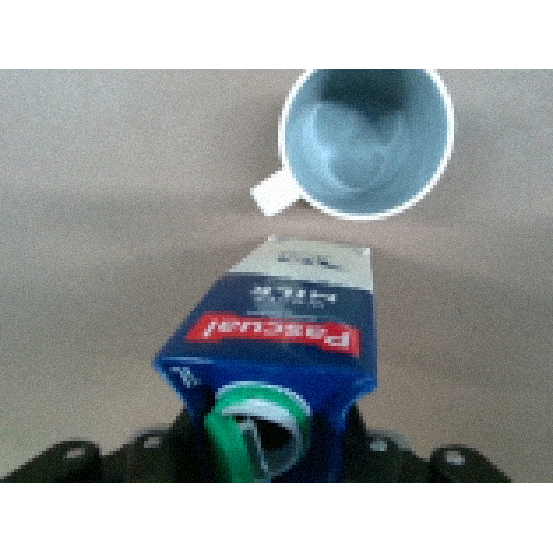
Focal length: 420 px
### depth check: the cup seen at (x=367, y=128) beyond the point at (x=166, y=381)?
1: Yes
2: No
1

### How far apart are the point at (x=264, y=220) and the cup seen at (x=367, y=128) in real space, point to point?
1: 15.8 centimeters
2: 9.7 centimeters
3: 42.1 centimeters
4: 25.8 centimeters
2

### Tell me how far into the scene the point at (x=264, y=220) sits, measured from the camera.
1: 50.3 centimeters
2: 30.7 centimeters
2

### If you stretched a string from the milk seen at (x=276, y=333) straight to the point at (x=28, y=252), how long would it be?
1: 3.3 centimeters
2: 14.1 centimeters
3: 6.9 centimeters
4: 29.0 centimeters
4

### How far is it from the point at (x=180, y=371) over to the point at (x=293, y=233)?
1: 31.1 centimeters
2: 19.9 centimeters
2

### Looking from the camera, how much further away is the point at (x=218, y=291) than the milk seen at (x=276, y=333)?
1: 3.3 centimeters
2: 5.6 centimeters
1

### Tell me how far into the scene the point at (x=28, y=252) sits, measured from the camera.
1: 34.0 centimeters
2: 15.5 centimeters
1

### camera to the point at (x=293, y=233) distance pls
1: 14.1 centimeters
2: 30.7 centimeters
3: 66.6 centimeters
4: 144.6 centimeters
2

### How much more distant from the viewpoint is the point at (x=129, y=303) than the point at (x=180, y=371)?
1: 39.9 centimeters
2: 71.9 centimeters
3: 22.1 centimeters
3

